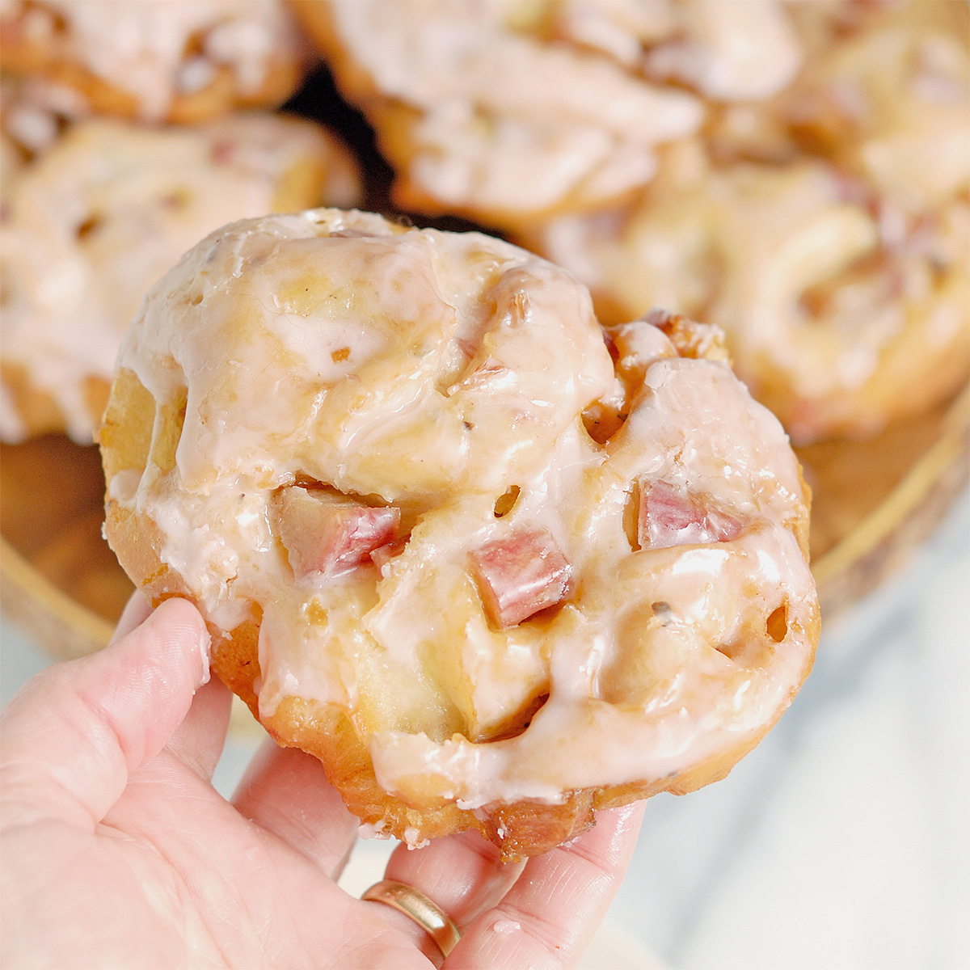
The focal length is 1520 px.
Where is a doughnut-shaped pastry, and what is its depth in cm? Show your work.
Pixel: (459, 525)
Edge pixels: (134, 326), (779, 714)
Size in the image = sqrt((779 - 134)^2 + (714 - 326)^2) = 753 px
Physical size: about 11.7 cm
Depth = focal length * physical size / size in the image = 1520 * 11.7 / 753 = 23.6 cm
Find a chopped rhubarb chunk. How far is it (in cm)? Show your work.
Pixel: (330, 529)
Edge pixels: (273, 524), (397, 537)
Size in the image = sqrt((397 - 273)^2 + (537 - 524)^2) = 125 px
Physical size: about 1.9 cm
Depth = focal length * physical size / size in the image = 1520 * 1.9 / 125 = 23.1 cm
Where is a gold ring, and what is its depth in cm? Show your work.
Pixel: (416, 911)
Edge pixels: (374, 883), (457, 940)
Size in the image = sqrt((457 - 374)^2 + (940 - 883)^2) = 101 px
Physical size: about 1.9 cm
Depth = focal length * physical size / size in the image = 1520 * 1.9 / 101 = 28.6 cm
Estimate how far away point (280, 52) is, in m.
0.37
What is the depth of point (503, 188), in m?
0.36
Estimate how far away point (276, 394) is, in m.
0.23
